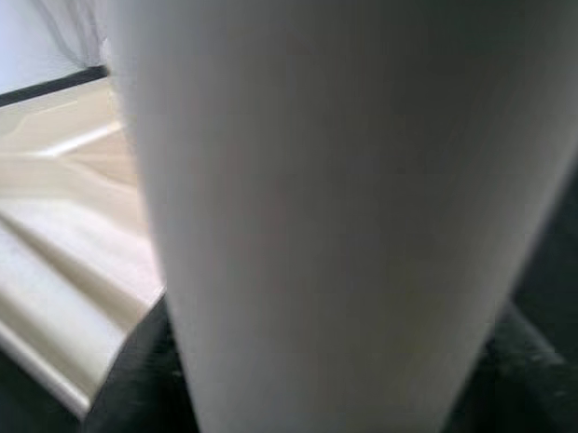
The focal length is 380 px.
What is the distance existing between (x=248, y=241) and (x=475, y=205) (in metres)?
0.030

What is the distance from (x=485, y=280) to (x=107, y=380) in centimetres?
6.3

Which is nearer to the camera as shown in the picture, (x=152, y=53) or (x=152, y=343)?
(x=152, y=53)

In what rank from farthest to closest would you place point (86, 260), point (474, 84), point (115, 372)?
point (86, 260)
point (115, 372)
point (474, 84)

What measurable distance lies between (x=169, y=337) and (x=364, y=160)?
0.155ft

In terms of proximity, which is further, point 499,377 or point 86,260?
point 86,260

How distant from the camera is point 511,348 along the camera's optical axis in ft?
0.213

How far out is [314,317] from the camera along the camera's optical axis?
2.05 inches

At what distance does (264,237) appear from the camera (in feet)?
0.156

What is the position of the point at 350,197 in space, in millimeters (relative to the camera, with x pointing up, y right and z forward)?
(2, 7, 44)

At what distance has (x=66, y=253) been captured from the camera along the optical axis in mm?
275

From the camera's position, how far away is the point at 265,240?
0.048 meters

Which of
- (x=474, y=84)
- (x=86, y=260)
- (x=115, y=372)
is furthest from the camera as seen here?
(x=86, y=260)

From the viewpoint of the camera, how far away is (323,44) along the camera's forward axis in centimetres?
3.7

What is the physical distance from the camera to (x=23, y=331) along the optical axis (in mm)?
229

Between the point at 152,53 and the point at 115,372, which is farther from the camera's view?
the point at 115,372

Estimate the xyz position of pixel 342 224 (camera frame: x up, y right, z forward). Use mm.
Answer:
(-1, 6, 45)

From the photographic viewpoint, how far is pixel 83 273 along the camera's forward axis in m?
0.261

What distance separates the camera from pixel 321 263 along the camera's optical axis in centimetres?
4.8

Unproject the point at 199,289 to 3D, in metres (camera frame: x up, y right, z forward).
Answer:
(-0.011, -0.014, 0.057)

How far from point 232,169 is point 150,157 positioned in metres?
0.013
